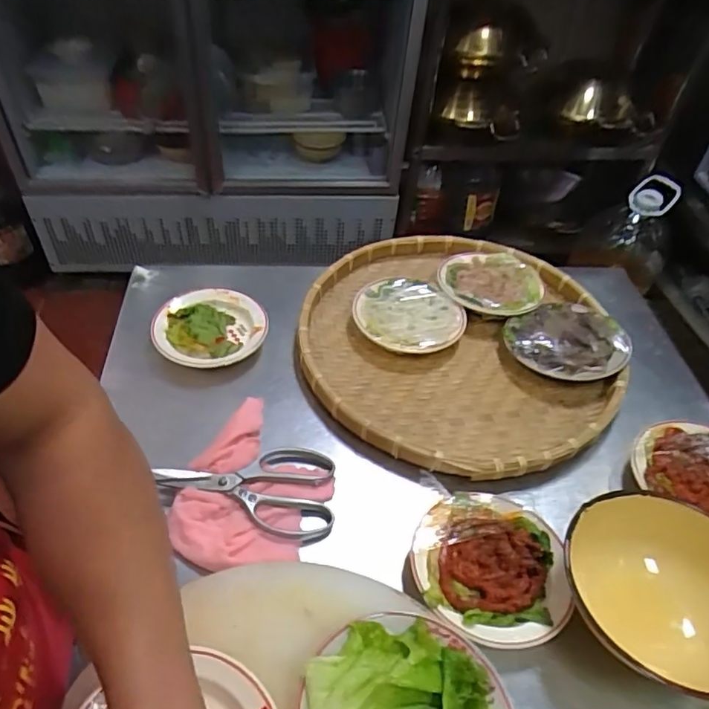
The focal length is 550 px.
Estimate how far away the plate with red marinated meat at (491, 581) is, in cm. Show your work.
Opposite edges: (410, 571), (565, 571)
True size ≈ 15.6 cm
Size in pixels = 565 - 410 = 155 px
Distance from the camera = focal length * true size / size in pixels = 550 * 15.6 / 155 = 55.4 cm
